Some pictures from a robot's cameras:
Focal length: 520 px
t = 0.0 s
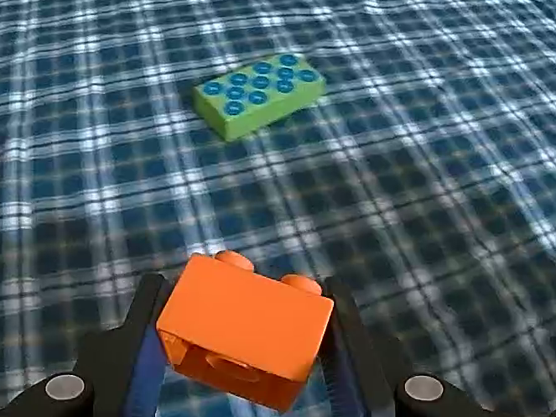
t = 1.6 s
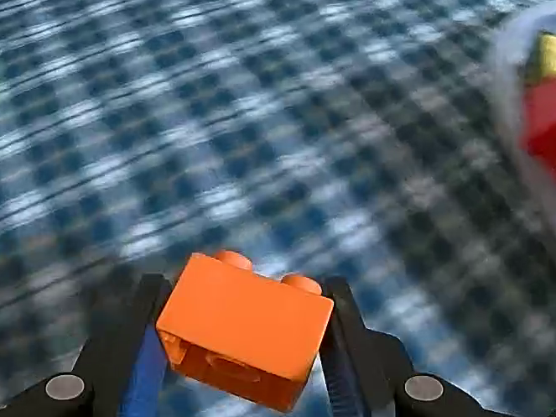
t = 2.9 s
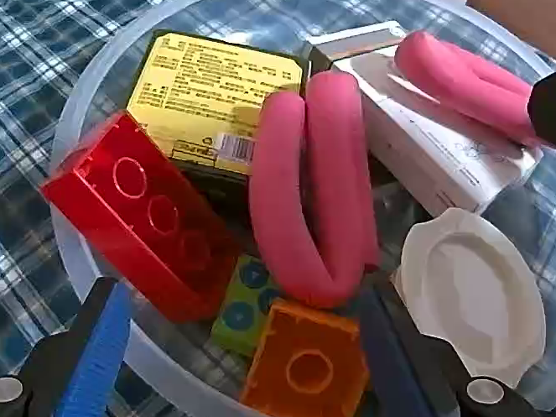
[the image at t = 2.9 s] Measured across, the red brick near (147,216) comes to 3.6 cm.
